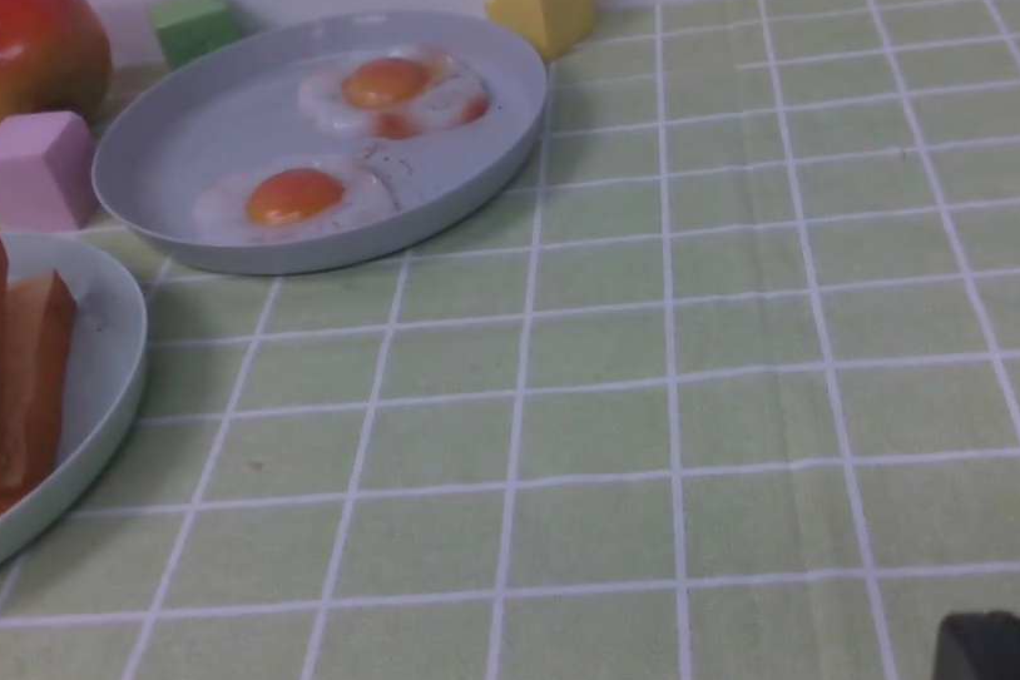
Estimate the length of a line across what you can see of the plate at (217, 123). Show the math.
Actual size: about 18.2 cm
Edges: (98, 196), (546, 94)
Size in the image = sqrt((546 - 98)^2 + (196 - 94)^2) = 459 px
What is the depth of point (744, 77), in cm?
48.1
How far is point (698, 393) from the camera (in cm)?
34.5
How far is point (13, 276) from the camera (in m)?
0.43
